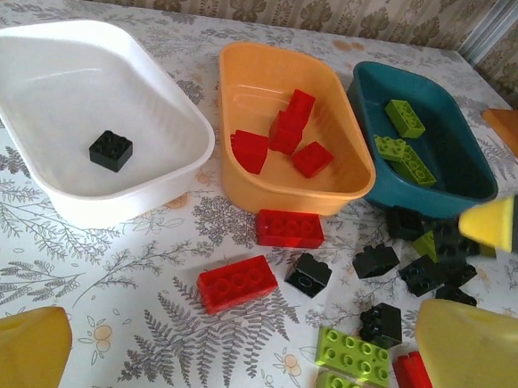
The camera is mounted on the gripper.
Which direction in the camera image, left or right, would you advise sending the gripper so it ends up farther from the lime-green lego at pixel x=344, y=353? left
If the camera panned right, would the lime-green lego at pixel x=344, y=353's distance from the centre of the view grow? no
